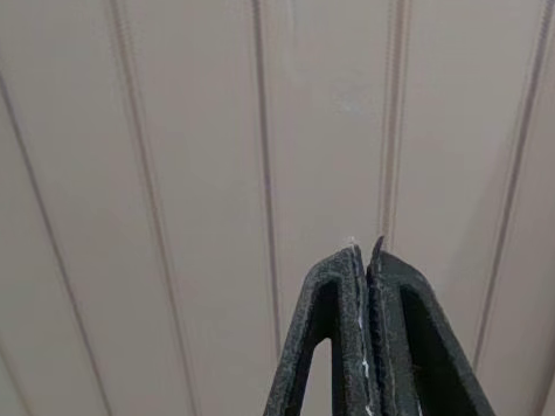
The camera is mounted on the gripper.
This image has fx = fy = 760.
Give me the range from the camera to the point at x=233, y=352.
92 cm
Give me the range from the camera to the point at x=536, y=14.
63 cm
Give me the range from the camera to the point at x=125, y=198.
78 cm
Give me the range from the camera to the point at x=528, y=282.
80 cm
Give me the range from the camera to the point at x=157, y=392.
97 cm
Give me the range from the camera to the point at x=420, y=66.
67 cm
